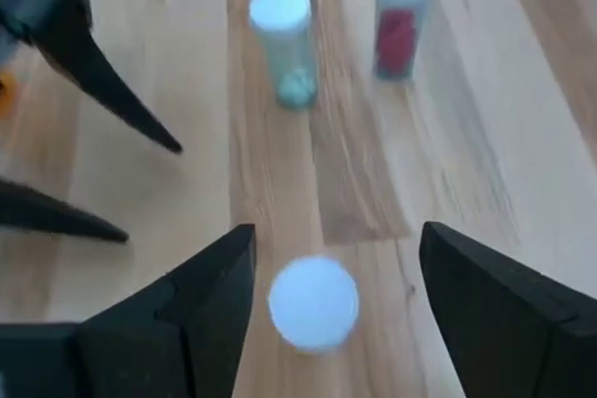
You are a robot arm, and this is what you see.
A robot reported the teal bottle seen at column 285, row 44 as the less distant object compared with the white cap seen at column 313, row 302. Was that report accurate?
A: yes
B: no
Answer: B
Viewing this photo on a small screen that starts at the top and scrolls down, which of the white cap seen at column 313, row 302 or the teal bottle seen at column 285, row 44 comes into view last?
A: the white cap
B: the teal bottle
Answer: A
